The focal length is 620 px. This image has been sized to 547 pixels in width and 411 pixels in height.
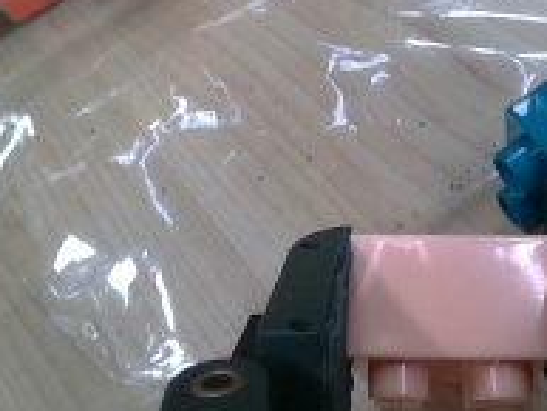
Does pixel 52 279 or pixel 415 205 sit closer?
pixel 415 205

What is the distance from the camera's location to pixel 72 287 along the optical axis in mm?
158

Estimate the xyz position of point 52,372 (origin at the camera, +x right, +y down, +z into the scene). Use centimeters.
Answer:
(-4.9, 3.8, 15.0)

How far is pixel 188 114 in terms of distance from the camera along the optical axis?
0.166m

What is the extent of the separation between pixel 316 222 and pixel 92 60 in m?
0.086

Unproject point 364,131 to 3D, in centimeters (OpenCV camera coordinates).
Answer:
(2.2, -1.7, 14.6)

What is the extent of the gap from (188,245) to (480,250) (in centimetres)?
8.5

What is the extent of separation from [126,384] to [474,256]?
91 mm

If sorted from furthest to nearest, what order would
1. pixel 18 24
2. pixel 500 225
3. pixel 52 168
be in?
pixel 18 24, pixel 52 168, pixel 500 225

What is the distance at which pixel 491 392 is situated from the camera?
0.254ft

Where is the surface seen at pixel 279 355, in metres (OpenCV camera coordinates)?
(0.001, 0.017, 0.070)

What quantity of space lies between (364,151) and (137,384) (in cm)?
7.2

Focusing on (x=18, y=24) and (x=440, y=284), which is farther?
(x=18, y=24)

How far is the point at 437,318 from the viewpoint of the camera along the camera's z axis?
7.9 centimetres

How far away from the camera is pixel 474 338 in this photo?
0.077 metres

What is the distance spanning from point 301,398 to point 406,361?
0.73 inches

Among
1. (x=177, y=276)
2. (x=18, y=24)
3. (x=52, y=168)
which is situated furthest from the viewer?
(x=18, y=24)

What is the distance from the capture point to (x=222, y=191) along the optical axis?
15.3 cm

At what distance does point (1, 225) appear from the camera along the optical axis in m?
0.173

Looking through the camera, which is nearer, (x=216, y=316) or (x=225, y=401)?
(x=225, y=401)

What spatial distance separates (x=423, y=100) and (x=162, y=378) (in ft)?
0.283

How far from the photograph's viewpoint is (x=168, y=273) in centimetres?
15.0

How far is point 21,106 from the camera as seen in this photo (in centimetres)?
18.8
